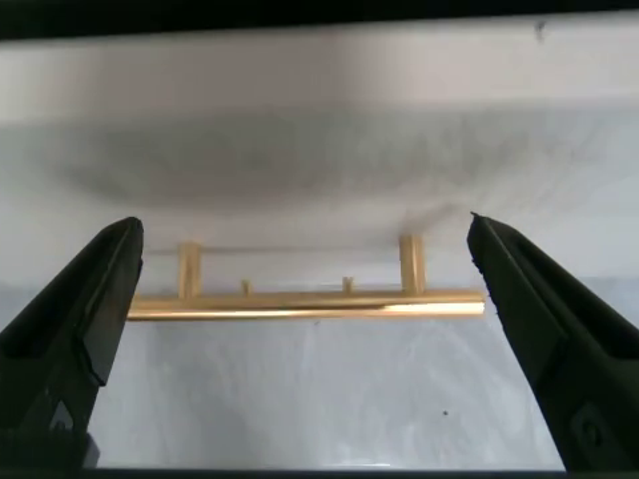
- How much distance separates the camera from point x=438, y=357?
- 609 mm
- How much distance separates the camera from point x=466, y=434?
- 601 mm
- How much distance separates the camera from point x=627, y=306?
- 614 mm
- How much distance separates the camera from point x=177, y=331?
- 609 mm
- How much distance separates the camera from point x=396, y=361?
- 608 mm
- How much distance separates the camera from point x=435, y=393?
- 608 mm
